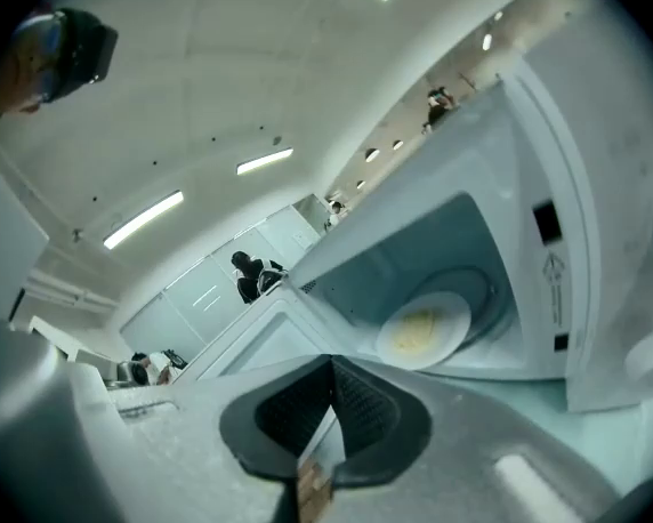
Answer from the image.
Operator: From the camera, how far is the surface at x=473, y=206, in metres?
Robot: approx. 0.24 metres
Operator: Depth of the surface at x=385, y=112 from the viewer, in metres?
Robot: approx. 2.67 metres
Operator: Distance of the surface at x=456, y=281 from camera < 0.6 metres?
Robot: yes
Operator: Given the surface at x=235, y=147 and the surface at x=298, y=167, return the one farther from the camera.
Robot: the surface at x=298, y=167
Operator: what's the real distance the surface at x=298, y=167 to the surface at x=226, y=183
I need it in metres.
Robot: approx. 2.07 metres
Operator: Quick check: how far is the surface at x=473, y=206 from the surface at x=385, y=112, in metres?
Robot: approx. 3.81 metres
